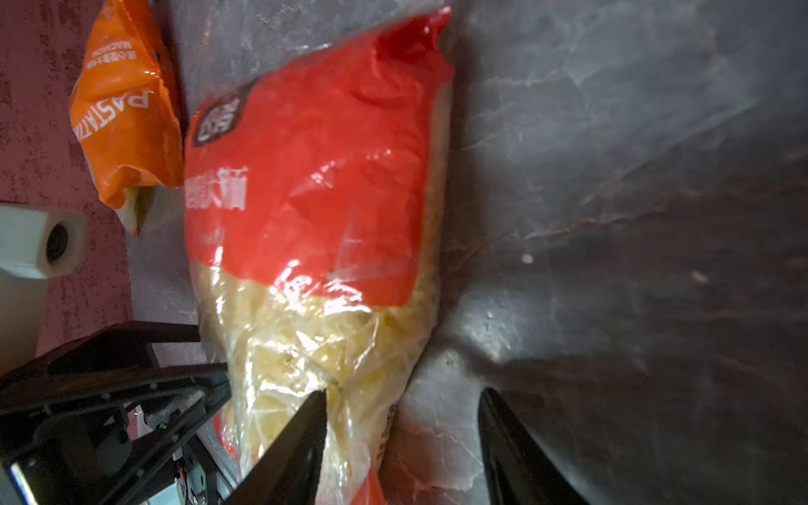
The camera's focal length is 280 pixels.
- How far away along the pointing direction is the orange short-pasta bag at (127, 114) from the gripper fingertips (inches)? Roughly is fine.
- 8 in forward.
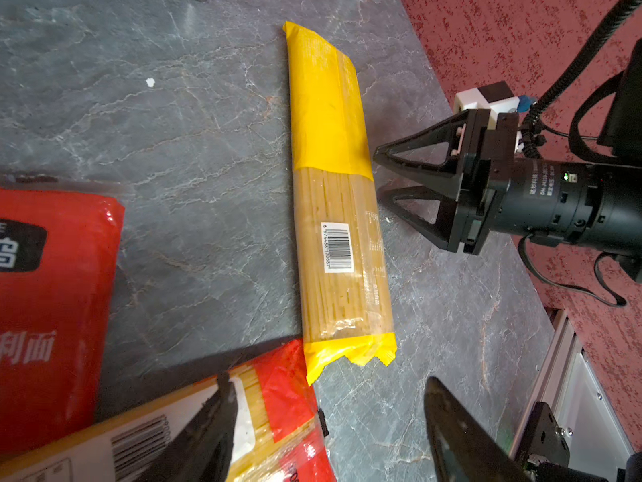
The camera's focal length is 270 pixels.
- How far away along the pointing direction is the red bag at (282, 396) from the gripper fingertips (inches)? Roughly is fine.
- 2 in forward.
